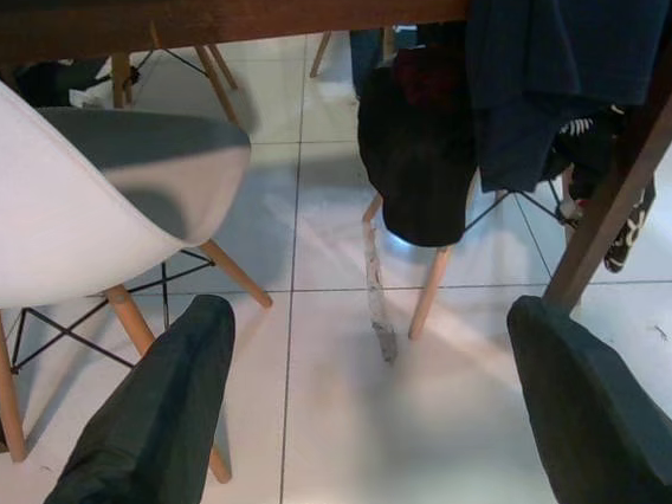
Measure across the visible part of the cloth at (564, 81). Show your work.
Actual span: about 14.4 cm
Edges: (470, 81), (648, 81)
Span in pixels = 648 - 470 = 178 px
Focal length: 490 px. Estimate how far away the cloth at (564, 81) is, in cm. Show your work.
Distance from the camera = focal length * actual span / span in pixels = 490 * 14.4 / 178 = 39.6 cm
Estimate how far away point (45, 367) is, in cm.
86.1
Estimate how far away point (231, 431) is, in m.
0.790
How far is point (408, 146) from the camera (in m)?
0.649
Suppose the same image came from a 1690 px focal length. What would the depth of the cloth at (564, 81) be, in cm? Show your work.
Distance from the camera = focal length * actual span / span in pixels = 1690 * 14.4 / 178 = 136.7 cm
